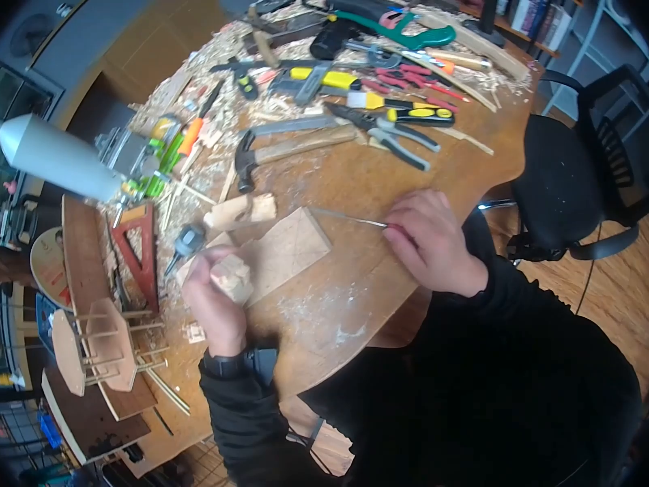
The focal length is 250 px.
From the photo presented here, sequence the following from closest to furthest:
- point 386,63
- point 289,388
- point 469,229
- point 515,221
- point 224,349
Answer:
point 224,349 < point 289,388 < point 386,63 < point 469,229 < point 515,221

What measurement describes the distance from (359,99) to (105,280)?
26.67 inches

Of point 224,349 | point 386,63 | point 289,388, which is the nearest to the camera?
point 224,349

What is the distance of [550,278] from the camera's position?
2.667ft

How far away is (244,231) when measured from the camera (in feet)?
1.160

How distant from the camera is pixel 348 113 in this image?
336mm

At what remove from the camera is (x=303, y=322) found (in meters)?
0.321

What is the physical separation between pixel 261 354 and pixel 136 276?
1.040ft

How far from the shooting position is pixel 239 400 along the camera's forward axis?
0.842ft

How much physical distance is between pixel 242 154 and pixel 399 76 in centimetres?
29.1

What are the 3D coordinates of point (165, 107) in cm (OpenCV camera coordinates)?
(-36.4, -31.6, 42.3)

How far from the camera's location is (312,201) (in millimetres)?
346

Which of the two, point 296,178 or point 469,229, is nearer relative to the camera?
point 296,178

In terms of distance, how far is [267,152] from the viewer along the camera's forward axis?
35.1 cm

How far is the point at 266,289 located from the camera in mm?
327

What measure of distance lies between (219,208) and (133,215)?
0.738 feet

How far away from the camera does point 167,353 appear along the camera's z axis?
13.73 inches

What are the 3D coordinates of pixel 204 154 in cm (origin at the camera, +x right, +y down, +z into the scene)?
(-21.9, -16.3, 39.9)

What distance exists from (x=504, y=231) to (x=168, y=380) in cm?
128.6

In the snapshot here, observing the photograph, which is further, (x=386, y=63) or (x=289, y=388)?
(x=386, y=63)

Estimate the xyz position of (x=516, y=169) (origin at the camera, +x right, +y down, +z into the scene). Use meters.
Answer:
(0.307, -0.120, 0.298)

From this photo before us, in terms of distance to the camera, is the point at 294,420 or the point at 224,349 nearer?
the point at 224,349

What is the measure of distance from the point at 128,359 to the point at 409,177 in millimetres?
485
